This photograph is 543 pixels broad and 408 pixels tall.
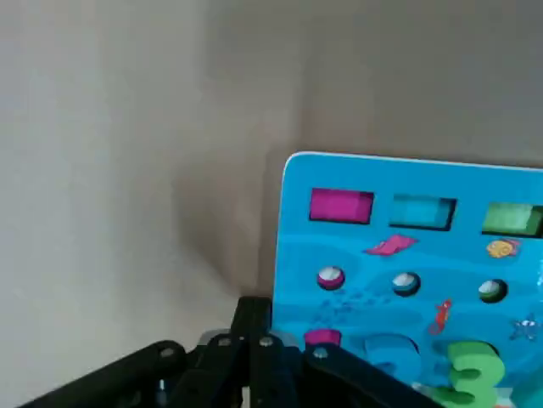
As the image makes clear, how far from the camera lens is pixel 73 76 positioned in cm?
12.7

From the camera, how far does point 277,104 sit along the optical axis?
0.415ft

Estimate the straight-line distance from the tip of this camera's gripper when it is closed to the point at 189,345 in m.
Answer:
0.040

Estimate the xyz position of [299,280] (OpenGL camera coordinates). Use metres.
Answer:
(0.011, -0.029, -0.136)

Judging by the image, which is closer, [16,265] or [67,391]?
[67,391]

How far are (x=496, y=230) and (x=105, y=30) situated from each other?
170 mm

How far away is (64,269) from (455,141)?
0.181 meters

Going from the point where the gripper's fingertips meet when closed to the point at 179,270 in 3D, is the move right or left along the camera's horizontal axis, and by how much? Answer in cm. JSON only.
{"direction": "left", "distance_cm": 3.5}

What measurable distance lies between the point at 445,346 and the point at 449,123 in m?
0.097

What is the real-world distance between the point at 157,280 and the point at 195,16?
0.112m

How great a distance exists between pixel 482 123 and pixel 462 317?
3.19 inches

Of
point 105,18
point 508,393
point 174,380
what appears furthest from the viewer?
point 508,393

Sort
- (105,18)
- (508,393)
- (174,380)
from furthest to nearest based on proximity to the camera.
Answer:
1. (508,393)
2. (105,18)
3. (174,380)

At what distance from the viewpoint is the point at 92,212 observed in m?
0.145

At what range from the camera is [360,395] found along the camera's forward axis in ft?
0.279

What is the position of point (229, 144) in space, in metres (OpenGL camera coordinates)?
(-0.017, 0.026, -0.132)

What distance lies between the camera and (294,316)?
5.57 inches

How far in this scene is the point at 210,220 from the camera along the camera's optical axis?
0.143 meters

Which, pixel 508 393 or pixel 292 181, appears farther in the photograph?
pixel 508 393

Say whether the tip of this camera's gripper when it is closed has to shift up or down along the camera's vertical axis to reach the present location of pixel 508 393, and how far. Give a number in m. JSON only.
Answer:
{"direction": "down", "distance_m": 0.036}

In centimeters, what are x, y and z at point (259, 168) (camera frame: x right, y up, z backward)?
(-0.6, 1.6, -13.5)

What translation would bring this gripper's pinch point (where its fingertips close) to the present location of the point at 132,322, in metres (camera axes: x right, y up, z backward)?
(-0.062, -0.006, -0.007)

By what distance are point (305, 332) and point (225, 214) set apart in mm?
63

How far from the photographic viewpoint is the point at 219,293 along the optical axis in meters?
0.155

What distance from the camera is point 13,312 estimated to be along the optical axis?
16.5 centimetres

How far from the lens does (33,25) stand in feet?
0.401
